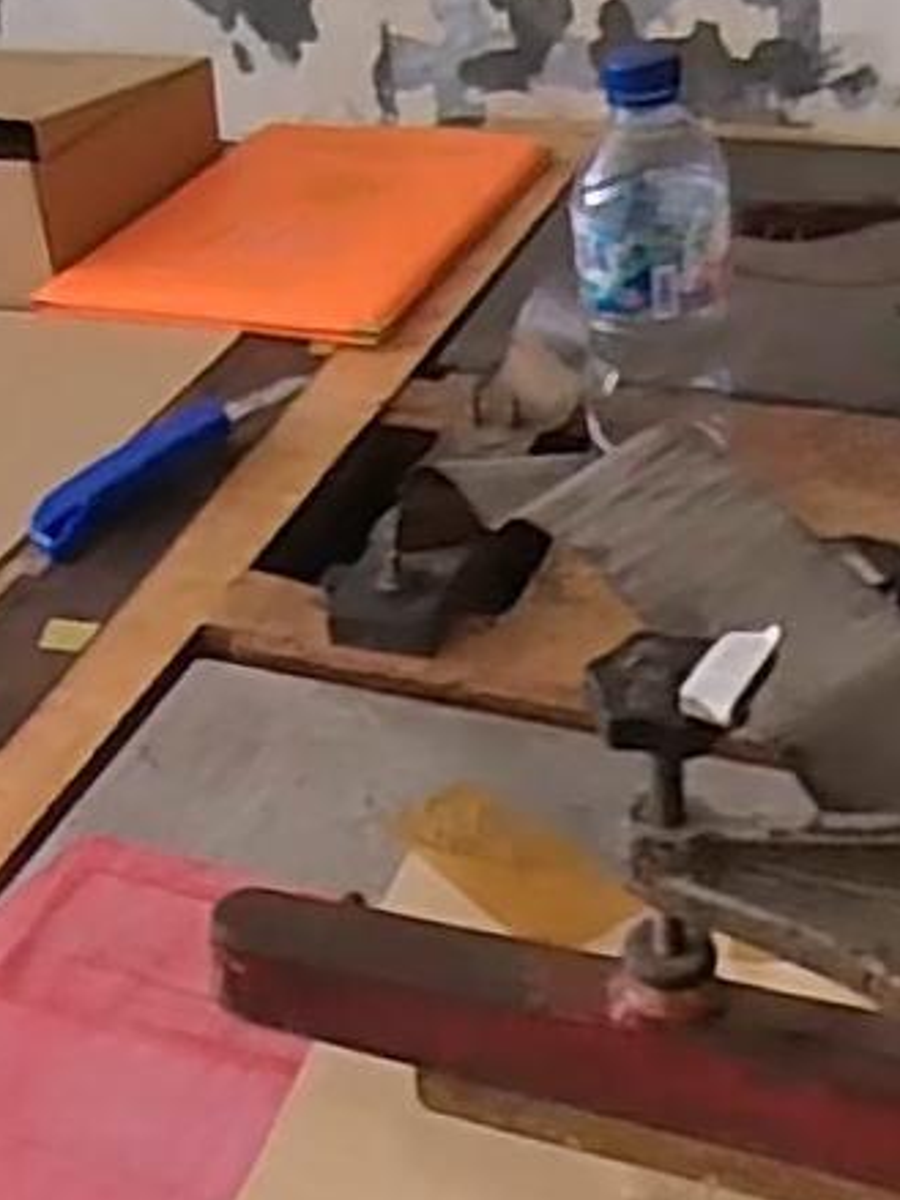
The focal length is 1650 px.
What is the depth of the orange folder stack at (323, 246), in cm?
112.7
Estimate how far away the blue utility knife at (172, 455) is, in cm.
86.9
